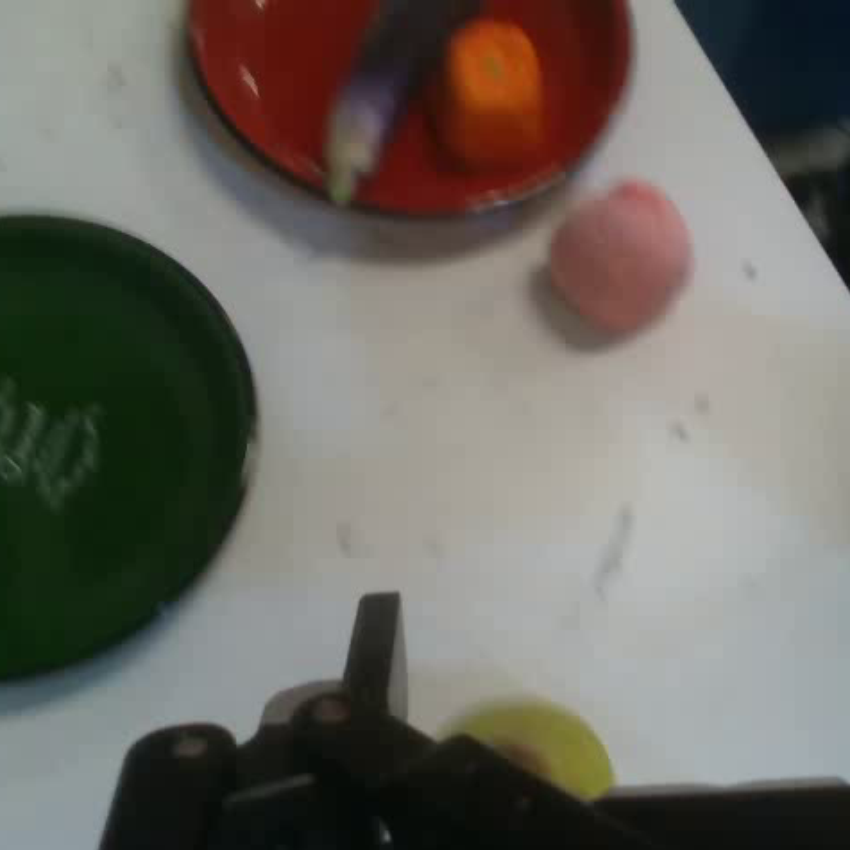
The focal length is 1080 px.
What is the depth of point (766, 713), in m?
0.508
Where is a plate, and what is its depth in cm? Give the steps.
Location: (43, 446)
Edges: (60, 219), (60, 668)
Span in pixels = 668 - 219 = 449 px
True span ≈ 21.7 cm
Distance = focal length * true span / span in pixels = 1080 * 21.7 / 449 = 52.2 cm
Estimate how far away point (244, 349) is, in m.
0.526
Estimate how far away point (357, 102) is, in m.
0.544
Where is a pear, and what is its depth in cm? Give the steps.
Location: (541, 745)
Edges: (471, 707), (612, 772)
Span in pixels = sqrt((612 - 471)^2 + (772 - 707)^2) = 155 px
True span ≈ 6.8 cm
Distance = focal length * true span / span in pixels = 1080 * 6.8 / 155 = 47.4 cm
